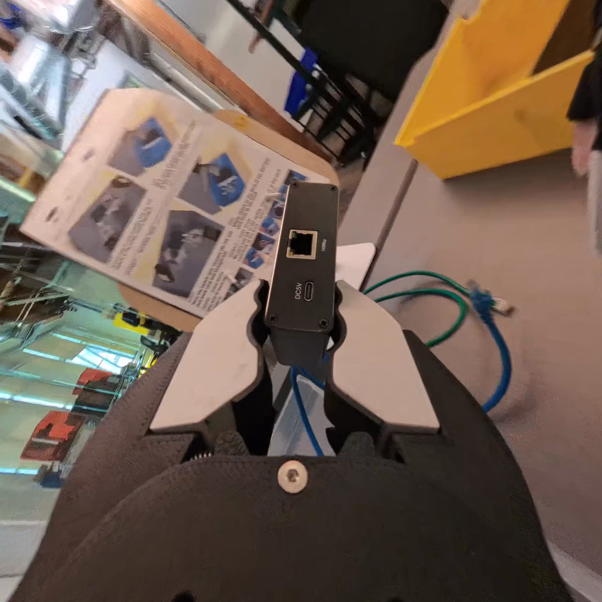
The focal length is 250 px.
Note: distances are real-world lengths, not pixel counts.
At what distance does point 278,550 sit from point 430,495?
29mm

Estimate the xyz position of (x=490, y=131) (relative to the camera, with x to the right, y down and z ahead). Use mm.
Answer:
(218, -195, 291)

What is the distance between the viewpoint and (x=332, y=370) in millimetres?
77

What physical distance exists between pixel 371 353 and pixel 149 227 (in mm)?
392

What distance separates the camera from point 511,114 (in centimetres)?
26.2

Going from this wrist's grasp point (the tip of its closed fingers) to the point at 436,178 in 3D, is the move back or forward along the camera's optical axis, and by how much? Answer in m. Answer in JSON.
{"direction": "forward", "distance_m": 0.276}

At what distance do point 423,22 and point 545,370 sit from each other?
3.906 feet

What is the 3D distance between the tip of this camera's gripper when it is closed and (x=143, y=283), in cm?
31.0

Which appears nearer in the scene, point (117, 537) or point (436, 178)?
point (117, 537)

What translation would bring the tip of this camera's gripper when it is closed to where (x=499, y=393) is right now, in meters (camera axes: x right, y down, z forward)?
(0.175, 0.091, 0.079)

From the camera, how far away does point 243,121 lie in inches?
15.57

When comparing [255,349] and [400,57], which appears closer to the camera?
[255,349]

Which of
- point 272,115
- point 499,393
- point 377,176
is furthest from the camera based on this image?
point 272,115

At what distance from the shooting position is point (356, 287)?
460 millimetres

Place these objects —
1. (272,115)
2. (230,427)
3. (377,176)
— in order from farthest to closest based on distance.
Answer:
(272,115)
(377,176)
(230,427)

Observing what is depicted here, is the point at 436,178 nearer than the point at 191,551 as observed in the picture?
No

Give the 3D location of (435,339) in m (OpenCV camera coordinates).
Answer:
(0.160, 0.046, 0.300)

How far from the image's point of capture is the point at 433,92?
37.7 cm

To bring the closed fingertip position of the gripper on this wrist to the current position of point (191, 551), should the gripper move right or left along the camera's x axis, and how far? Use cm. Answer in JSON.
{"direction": "left", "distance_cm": 1.7}

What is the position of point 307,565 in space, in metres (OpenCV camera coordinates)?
(0.001, 0.042, 0.040)

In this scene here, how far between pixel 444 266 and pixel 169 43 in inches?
125.56

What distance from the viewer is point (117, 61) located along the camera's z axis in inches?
120.11

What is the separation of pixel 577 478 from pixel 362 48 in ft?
3.58

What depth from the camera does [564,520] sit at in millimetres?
176

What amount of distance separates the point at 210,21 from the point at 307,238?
599.0 cm

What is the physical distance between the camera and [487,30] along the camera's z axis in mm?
362

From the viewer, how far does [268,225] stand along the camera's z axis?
0.39m
